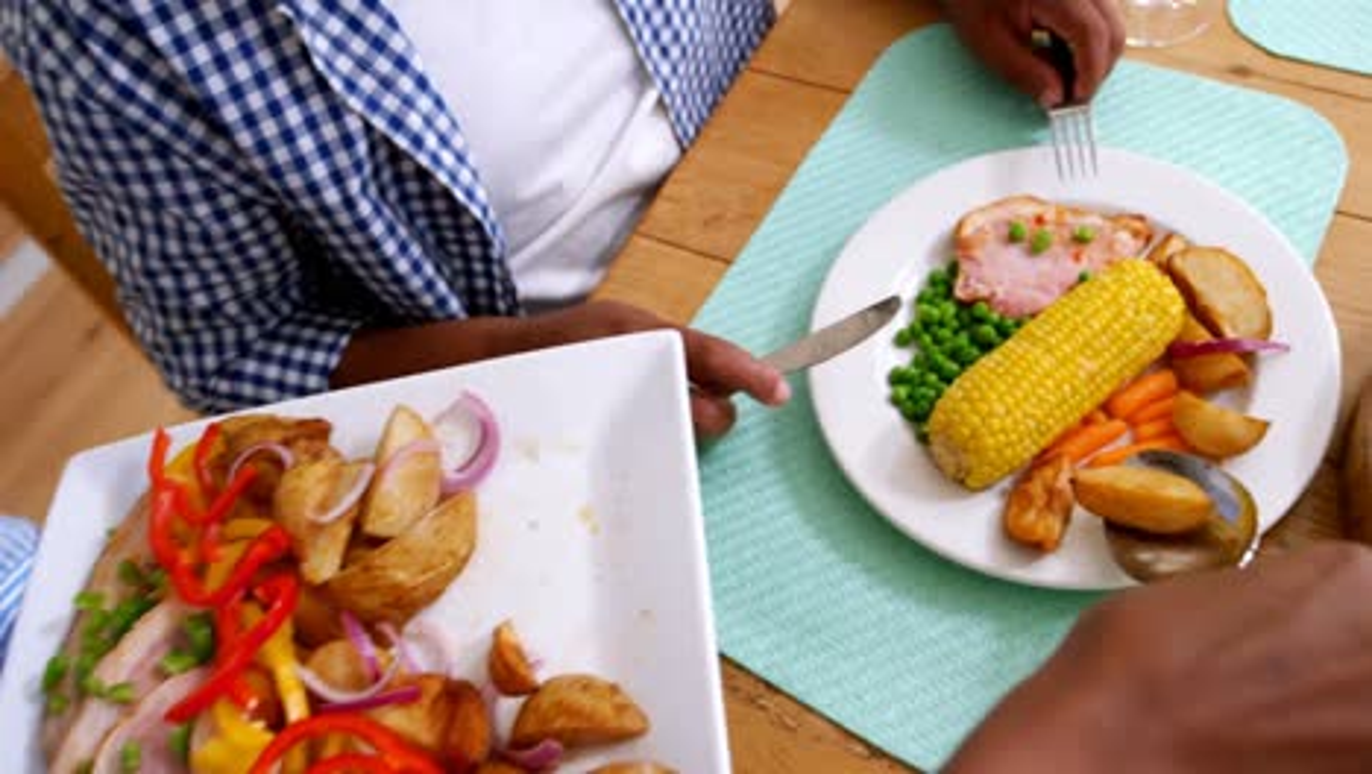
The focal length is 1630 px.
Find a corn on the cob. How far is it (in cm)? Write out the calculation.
Location: (1053, 373)
Endpoints: (936, 464), (1168, 279)
Size in pixels = sqrt((1168 - 936)^2 + (464 - 279)^2) = 297 px
True size: about 14.6 cm
Distance = focal length * true size / size in pixels = 1630 * 14.6 / 297 = 80.1 cm
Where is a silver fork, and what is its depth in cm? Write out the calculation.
Location: (1068, 115)
Endpoints: (1050, 33), (1080, 177)
Size in pixels = sqrt((1080 - 1050)^2 + (177 - 33)^2) = 147 px
True size: about 8.1 cm
Distance = focal length * true size / size in pixels = 1630 * 8.1 / 147 = 89.8 cm
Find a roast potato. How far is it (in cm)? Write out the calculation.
Location: (408, 564)
Endpoints: (344, 608), (476, 514)
Size in pixels = sqrt((476 - 344)^2 + (608 - 514)^2) = 162 px
True size: about 7.3 cm
Distance = focal length * true size / size in pixels = 1630 * 7.3 / 162 = 73.5 cm
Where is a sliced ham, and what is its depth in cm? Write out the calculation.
Location: (1048, 268)
Endpoints: (960, 268), (1150, 230)
Size in pixels = sqrt((1150 - 960)^2 + (268 - 230)^2) = 194 px
True size: about 10.3 cm
Distance = focal length * true size / size in pixels = 1630 * 10.3 / 194 = 86.5 cm
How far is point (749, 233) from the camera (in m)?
0.921
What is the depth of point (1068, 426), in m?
0.802
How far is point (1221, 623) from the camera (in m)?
0.619
